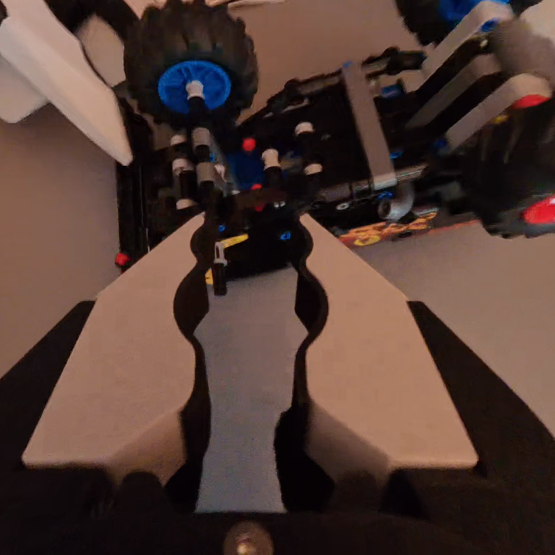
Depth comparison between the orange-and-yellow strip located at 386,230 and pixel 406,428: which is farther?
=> Looks like the orange-and-yellow strip located at 386,230.
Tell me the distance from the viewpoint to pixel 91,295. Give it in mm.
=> I'd say 205 mm.
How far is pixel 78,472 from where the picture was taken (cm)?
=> Looks like 6.1 cm.
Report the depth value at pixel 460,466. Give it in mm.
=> It's 66 mm away.
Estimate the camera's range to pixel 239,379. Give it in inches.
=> That's 7.7 in.
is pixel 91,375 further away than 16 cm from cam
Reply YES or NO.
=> NO.
